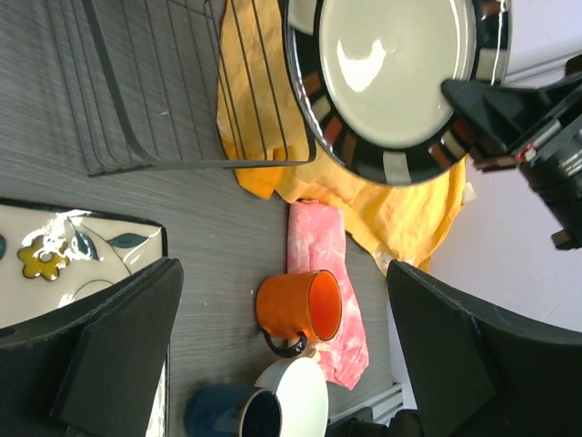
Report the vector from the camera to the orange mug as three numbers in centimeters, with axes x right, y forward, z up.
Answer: (1.0, 43.4, -10.2)
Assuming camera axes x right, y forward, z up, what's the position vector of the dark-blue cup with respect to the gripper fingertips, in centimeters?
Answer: (-6.0, 17.8, -15.7)
